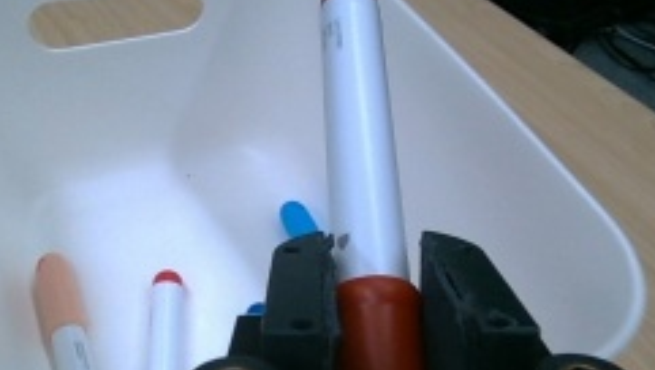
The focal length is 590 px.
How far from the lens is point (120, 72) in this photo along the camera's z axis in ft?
1.013

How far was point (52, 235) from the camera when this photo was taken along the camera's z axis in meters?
0.309

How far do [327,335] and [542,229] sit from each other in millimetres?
139

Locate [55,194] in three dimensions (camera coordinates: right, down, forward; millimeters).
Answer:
(-149, 5, 323)

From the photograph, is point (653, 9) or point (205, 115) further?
point (653, 9)

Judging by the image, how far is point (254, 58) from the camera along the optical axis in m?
0.329

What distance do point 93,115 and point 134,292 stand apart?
0.318 feet

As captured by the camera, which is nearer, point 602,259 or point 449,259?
point 449,259

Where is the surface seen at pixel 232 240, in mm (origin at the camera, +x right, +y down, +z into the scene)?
(-52, 31, 323)

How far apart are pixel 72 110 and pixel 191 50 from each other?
0.228ft

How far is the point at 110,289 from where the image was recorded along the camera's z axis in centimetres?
29.3

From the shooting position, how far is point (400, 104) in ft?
0.833

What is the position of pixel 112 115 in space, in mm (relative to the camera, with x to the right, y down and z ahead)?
(-116, -37, 322)

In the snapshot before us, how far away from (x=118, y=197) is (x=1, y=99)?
0.259 feet

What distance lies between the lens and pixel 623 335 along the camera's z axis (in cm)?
13.8

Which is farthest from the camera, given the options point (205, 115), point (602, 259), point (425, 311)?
point (205, 115)

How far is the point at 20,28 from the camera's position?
0.271 metres

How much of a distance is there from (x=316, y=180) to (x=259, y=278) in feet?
0.217

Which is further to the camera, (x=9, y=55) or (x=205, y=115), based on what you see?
(x=205, y=115)

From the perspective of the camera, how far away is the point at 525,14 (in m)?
1.639

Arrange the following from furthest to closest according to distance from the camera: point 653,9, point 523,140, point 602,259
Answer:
point 653,9 → point 523,140 → point 602,259

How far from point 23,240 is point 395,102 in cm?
19.9

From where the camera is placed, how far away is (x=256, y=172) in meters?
0.358
